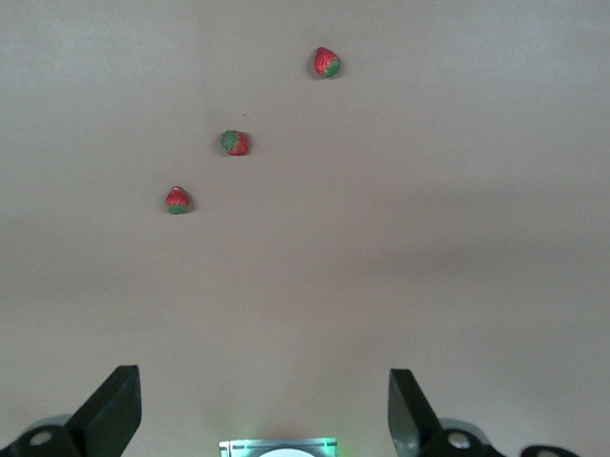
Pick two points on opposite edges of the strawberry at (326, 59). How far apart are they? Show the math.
Physical size ≈ 3.1 cm
Endpoints: (320, 74), (331, 51)
Size in pixels = √((331 − 320)² + (74 − 51)²) = 25 px
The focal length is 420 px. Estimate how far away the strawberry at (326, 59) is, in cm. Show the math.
Distance = focal length × physical size ÷ size in pixels = 420 × 3.1 ÷ 25 = 52.1 cm
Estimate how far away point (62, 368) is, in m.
0.650
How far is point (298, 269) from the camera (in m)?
0.615
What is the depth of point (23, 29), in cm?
51.6
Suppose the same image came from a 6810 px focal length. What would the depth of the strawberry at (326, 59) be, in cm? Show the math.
Distance = focal length × physical size ÷ size in pixels = 6810 × 3.1 ÷ 25 = 844.4 cm
